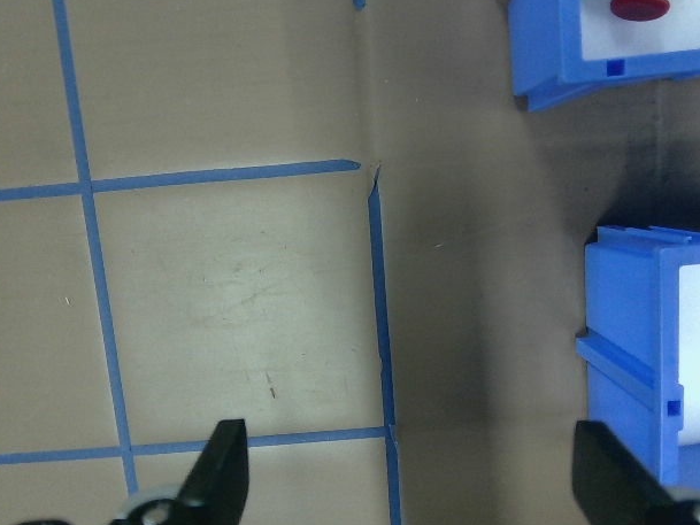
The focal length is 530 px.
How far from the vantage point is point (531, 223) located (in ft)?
1.47

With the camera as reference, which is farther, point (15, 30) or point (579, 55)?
point (15, 30)

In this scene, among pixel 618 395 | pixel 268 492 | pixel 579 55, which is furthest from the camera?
pixel 268 492

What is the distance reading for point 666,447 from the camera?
13.78 inches

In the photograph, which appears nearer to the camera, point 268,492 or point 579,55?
point 579,55

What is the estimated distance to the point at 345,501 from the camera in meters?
0.49

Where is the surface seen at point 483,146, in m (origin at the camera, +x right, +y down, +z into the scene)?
(0.111, -0.096, 0.439)

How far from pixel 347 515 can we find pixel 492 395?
17.3 centimetres

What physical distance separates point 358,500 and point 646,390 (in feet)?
0.88

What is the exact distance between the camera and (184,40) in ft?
1.42

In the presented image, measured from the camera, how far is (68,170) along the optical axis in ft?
1.48

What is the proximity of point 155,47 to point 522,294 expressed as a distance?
36.9 cm

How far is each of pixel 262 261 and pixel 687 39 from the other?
0.39 meters

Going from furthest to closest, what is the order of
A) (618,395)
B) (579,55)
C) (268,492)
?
1. (268,492)
2. (618,395)
3. (579,55)

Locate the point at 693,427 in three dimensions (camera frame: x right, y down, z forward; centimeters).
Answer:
(30.6, 14.7, 46.8)

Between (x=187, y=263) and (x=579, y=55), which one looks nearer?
(x=579, y=55)

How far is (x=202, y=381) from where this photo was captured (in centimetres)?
47.5

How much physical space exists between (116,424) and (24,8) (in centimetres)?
36.0

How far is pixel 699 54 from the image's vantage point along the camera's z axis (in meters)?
0.32

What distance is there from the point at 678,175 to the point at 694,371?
0.565 ft

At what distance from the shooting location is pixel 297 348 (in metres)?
0.47

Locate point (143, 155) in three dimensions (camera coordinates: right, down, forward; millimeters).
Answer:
(-173, -90, 447)

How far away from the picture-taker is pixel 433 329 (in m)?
0.46
